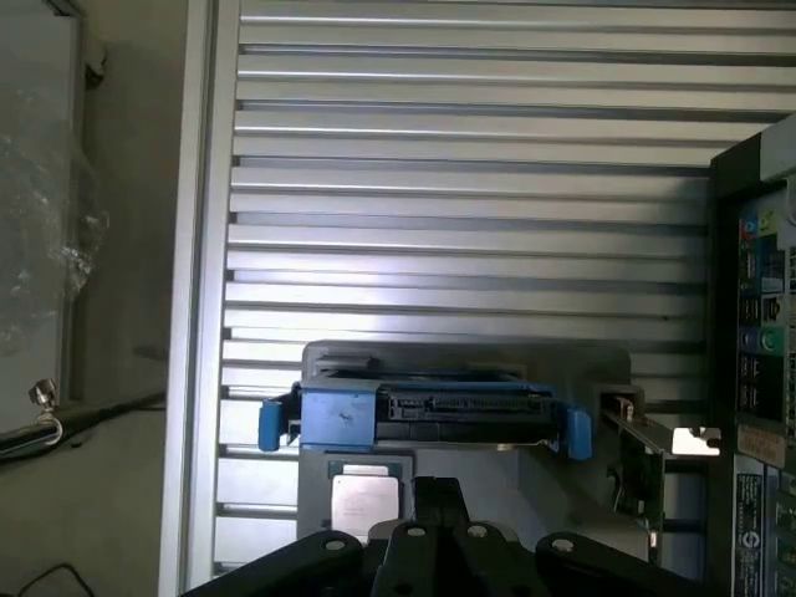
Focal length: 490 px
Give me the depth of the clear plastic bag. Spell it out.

forty-two inches

